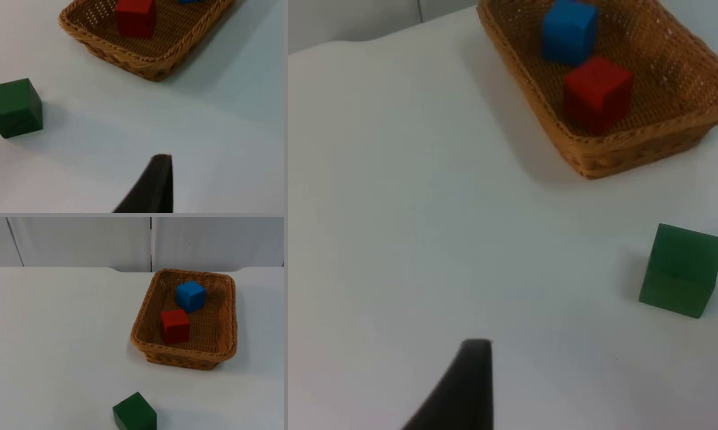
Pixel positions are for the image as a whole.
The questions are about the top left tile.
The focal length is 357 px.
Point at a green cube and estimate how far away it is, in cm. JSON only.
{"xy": [19, 108], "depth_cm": 42.9}
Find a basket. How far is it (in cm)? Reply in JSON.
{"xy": [193, 37], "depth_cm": 47.8}
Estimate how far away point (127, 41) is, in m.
0.55
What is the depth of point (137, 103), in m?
0.49
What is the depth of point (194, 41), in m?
0.49
